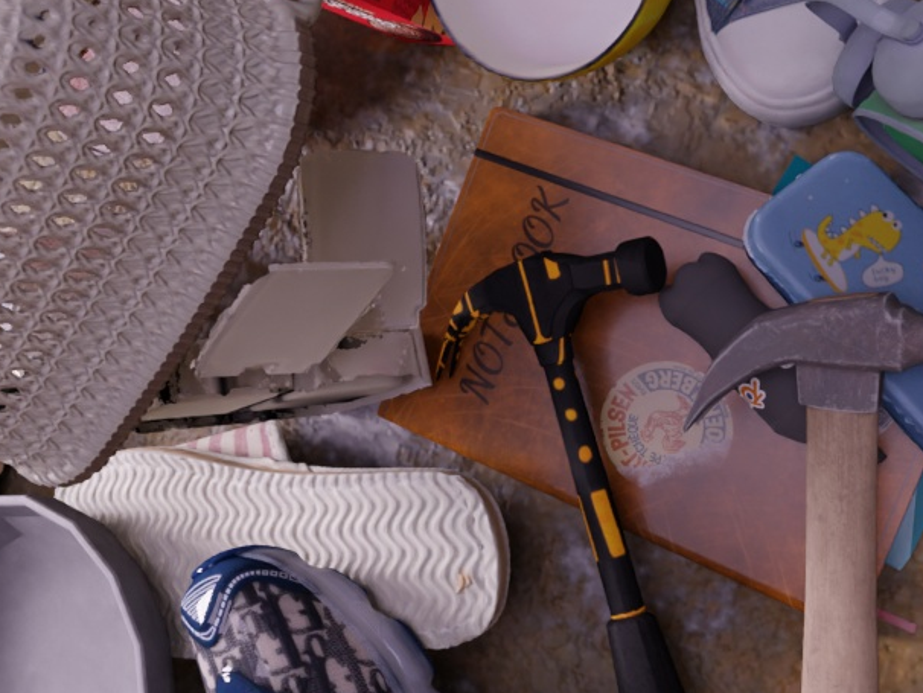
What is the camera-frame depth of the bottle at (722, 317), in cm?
57.8
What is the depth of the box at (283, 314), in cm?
61.8
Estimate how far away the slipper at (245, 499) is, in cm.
68.7
